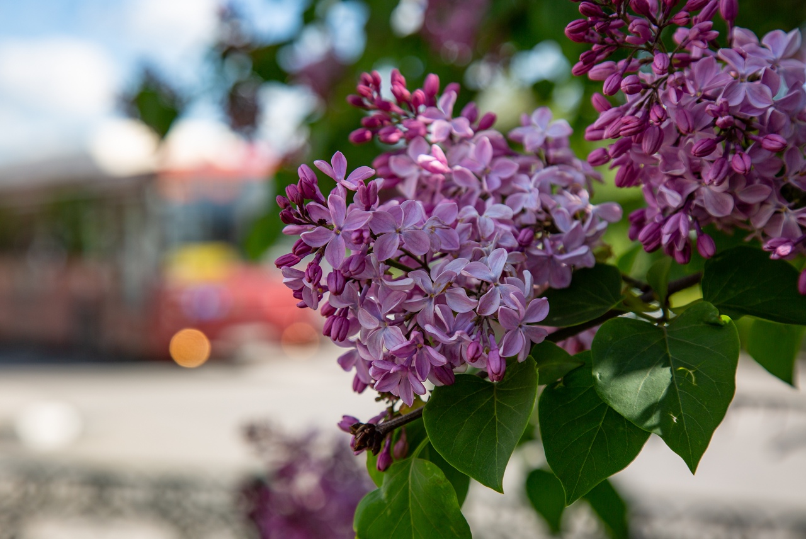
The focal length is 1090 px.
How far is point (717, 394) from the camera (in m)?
0.34
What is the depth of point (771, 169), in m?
0.37
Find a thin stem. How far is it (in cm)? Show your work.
Pixel: (619, 313)
Edge pixels: (547, 340), (702, 274)
Size in pixels = sqrt((702 - 547)^2 + (340 - 274)^2) = 168 px
True size ≈ 6.2 cm
Distance = focal length * true size / size in pixels = 1090 * 6.2 / 168 = 40.2 cm
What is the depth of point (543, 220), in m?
0.39
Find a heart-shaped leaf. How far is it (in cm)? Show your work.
Pixel: (669, 375)
Edge pixels: (596, 334), (727, 408)
Size in pixels = sqrt((727 - 596)^2 + (408 - 334)^2) = 150 px
True size ≈ 4.8 cm
Distance = focal length * true size / size in pixels = 1090 * 4.8 / 150 = 34.9 cm
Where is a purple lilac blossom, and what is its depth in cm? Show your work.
Pixel: (440, 238)
Edge pixels: (327, 335), (569, 129)
Size in pixels = sqrt((569 - 327)^2 + (335 - 129)^2) = 318 px
True size ≈ 10.5 cm
Distance = focal length * true size / size in pixels = 1090 * 10.5 / 318 = 36.0 cm
